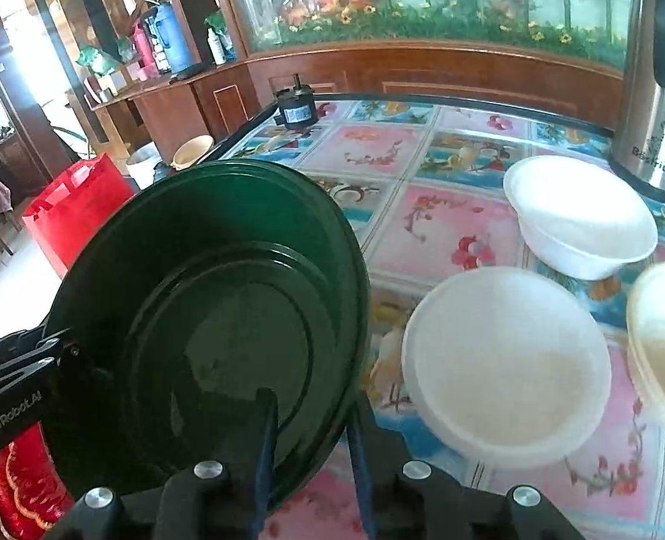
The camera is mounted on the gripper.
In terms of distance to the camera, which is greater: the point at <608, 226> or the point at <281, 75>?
the point at <281, 75>
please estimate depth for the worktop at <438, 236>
0.33 m
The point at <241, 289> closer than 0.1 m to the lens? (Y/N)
N
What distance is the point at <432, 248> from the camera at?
0.32 m
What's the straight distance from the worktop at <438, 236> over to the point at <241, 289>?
0.20 m
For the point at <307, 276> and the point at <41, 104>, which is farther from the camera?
the point at <41, 104>
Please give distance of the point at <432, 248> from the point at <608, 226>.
0.18 m
